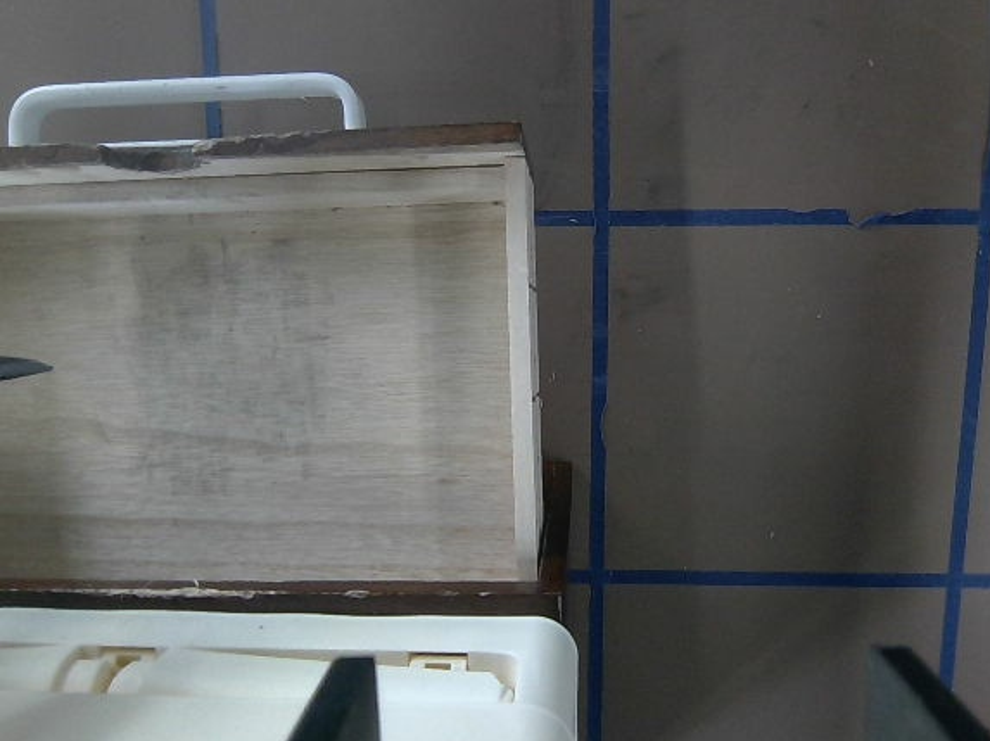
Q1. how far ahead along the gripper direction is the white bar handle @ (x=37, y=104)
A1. 22.4 cm

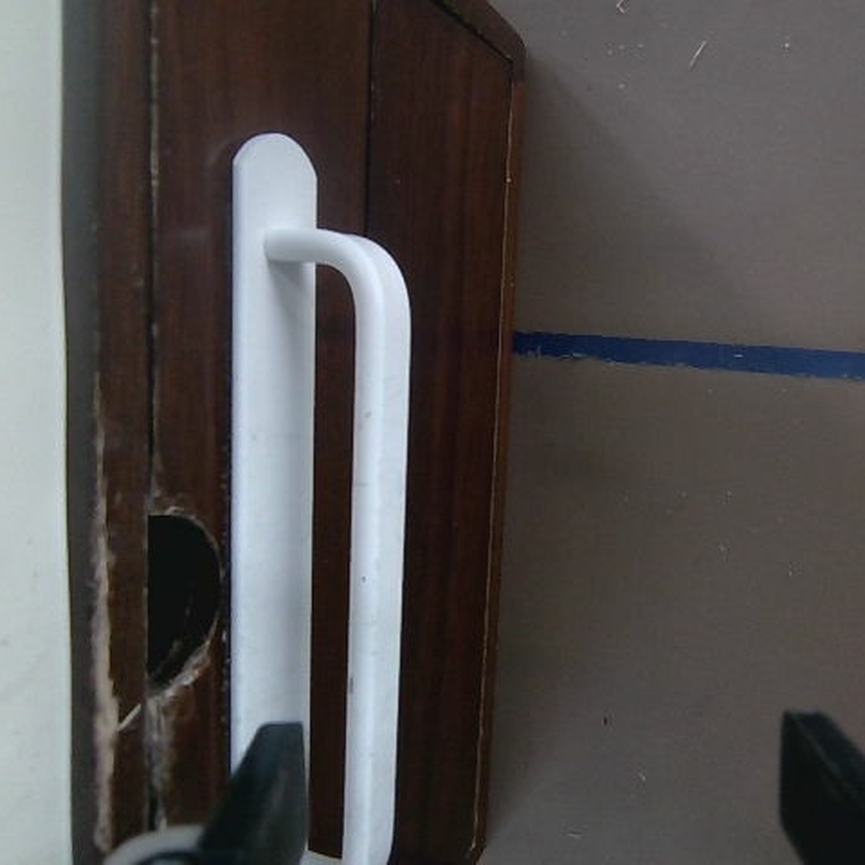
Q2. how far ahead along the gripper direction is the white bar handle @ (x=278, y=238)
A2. 3.3 cm

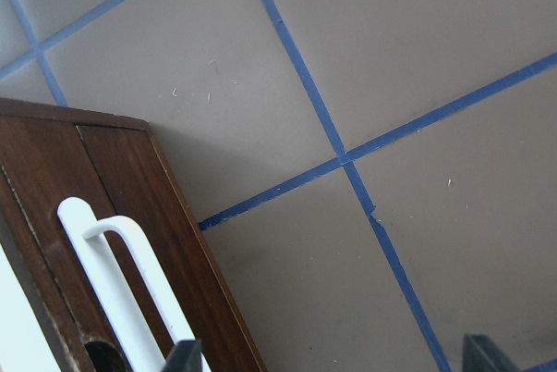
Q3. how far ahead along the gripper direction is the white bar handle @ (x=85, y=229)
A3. 9.8 cm

